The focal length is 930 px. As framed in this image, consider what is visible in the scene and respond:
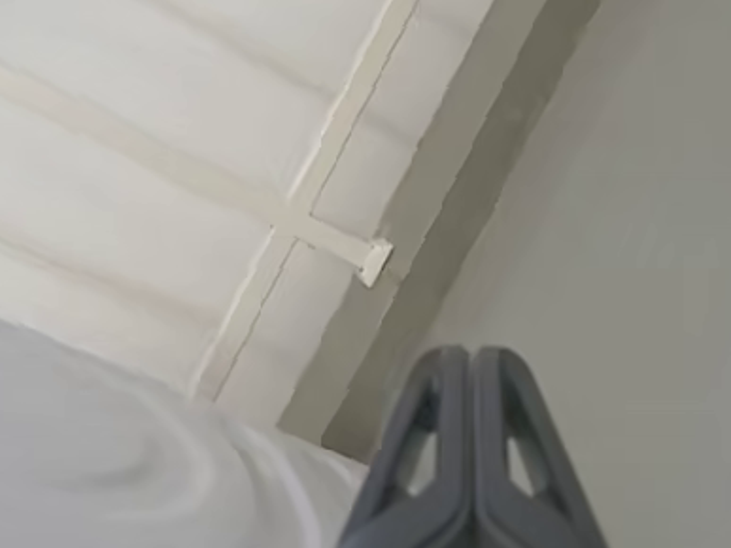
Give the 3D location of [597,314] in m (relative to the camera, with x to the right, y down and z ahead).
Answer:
(0.226, 0.041, 0.904)

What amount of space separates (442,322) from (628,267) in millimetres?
375

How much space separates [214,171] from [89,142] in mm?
156

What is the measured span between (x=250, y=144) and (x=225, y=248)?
14.2 centimetres

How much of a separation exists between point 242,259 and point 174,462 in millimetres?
639

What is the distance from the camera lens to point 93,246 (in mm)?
1227

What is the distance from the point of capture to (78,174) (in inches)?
47.37

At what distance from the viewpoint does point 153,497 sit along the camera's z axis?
0.584 meters

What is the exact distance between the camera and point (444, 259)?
4.055 feet

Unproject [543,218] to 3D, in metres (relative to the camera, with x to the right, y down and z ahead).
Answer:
(0.212, -0.066, 1.110)

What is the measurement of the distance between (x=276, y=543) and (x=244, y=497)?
58 millimetres

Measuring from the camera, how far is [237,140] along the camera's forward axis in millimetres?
1256

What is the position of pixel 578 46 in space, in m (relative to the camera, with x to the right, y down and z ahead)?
(0.279, -0.298, 1.202)

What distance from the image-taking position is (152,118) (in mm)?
1226

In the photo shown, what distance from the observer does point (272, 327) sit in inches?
50.99

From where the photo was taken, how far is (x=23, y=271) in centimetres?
121.5

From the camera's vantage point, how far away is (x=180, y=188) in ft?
4.047

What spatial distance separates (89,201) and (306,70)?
32.6 centimetres
